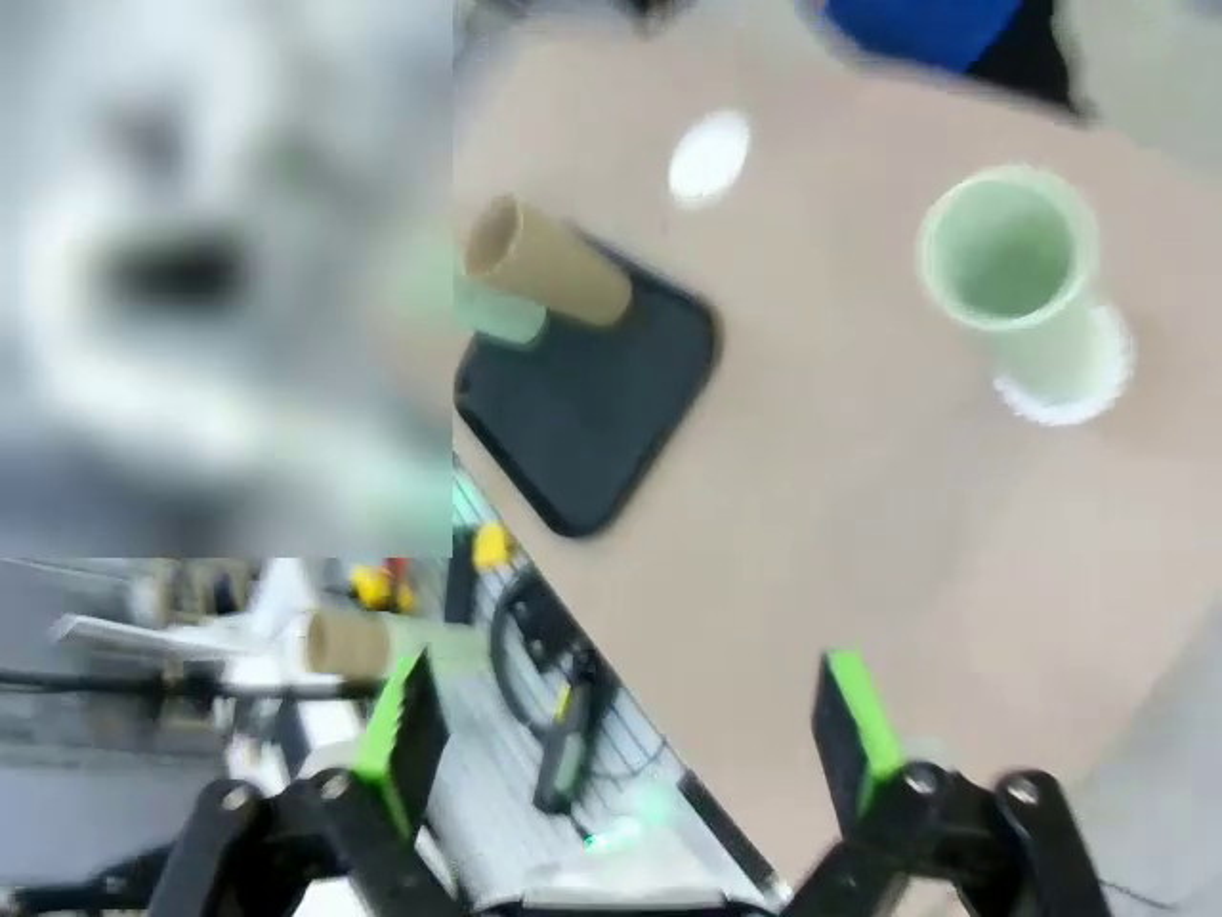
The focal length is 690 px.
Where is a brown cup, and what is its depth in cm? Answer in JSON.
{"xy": [545, 260], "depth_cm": 57.8}
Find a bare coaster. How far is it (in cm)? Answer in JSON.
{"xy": [707, 157], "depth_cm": 64.6}
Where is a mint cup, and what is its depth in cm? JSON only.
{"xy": [1007, 268], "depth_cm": 35.7}
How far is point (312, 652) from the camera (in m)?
0.778
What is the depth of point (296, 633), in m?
1.205
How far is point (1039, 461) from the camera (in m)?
0.394
